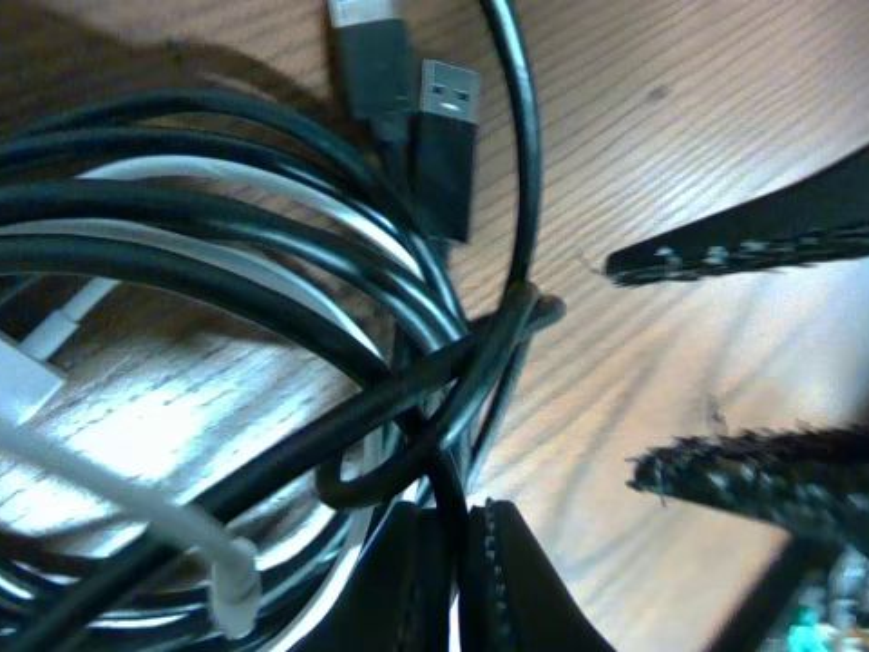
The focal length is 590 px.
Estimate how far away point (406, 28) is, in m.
0.126
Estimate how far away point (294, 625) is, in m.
0.125
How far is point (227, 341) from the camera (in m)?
0.120
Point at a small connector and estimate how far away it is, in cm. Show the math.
Location: (448, 96)
Edge pixels: (438, 236), (451, 66)
Apparent size = sqrt((451 - 438)^2 + (236 - 66)^2) = 170 px
Physical size: about 3.8 cm
Distance from the camera = focal length * physical size / apparent size = 590 * 3.8 / 170 = 13.2 cm
